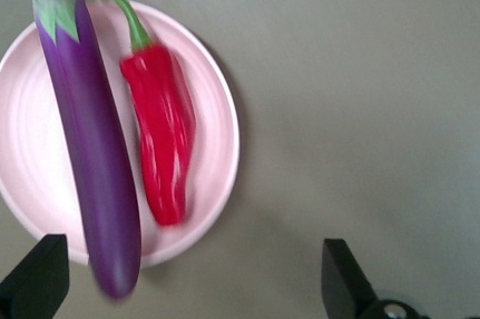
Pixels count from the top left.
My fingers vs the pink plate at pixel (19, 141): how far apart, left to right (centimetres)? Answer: 15.3 centimetres to the left
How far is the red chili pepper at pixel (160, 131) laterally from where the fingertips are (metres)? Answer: 0.033 metres to the left
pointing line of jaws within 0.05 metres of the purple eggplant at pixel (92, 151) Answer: nope
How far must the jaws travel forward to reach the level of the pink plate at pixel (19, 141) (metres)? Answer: around 0.183 metres
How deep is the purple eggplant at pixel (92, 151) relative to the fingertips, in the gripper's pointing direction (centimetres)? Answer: around 12.6 centimetres
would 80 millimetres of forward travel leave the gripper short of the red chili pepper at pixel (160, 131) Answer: yep
